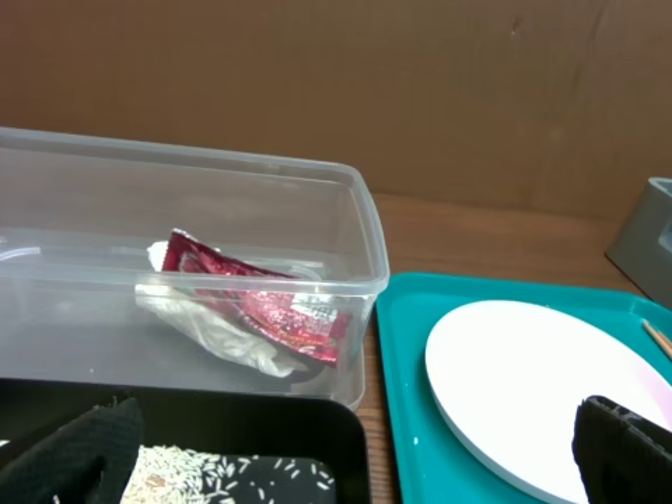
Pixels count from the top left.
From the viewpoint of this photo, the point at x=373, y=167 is 24.1 inches away.
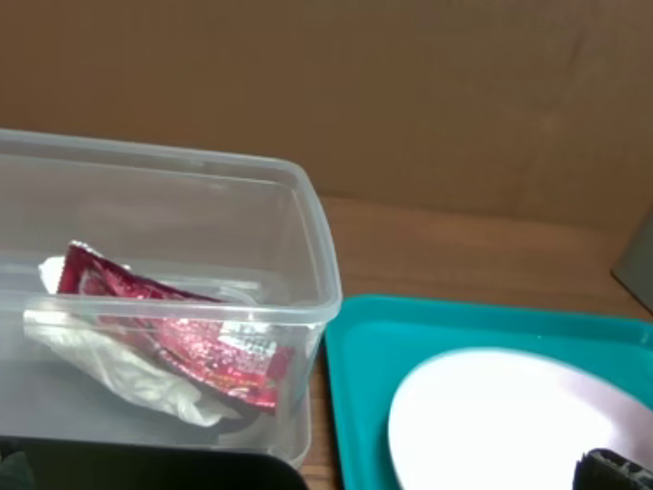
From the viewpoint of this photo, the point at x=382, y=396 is 14.1 inches away.
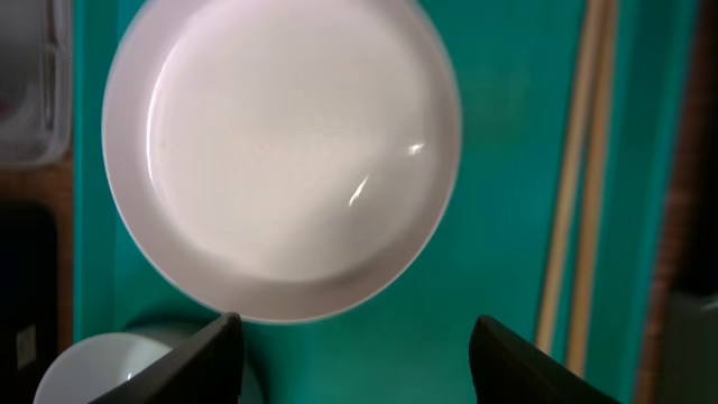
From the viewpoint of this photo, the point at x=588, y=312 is 7.1 inches away.
